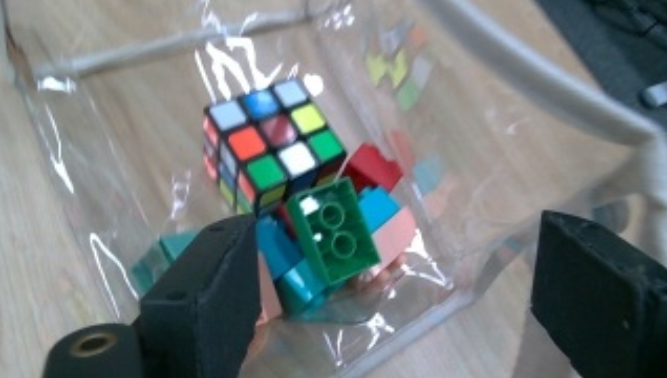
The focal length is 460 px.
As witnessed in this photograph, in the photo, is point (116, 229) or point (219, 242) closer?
point (219, 242)

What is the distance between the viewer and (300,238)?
236 millimetres

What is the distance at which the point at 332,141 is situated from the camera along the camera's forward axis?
0.247 metres

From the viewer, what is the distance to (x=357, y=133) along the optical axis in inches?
12.71

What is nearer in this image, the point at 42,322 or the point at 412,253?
the point at 42,322

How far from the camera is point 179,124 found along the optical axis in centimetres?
29.4

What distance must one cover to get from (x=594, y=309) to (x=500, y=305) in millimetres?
234

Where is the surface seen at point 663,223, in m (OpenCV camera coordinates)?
(0.059, 0.006, 0.078)

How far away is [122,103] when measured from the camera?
0.291 metres

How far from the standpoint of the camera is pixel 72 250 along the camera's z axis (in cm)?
24.7

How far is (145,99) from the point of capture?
296 mm

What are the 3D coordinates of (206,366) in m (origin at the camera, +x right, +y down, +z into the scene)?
(-0.019, 0.026, 0.068)

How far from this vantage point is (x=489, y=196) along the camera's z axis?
0.327m

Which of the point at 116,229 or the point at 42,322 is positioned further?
the point at 116,229

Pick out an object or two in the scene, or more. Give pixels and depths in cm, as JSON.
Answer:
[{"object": "cube", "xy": [271, 148], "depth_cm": 23.6}, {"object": "green brick", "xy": [334, 232], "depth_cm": 23.6}]

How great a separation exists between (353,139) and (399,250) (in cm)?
9.6

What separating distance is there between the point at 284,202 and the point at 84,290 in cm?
11.2

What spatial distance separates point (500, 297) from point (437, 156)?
108 millimetres
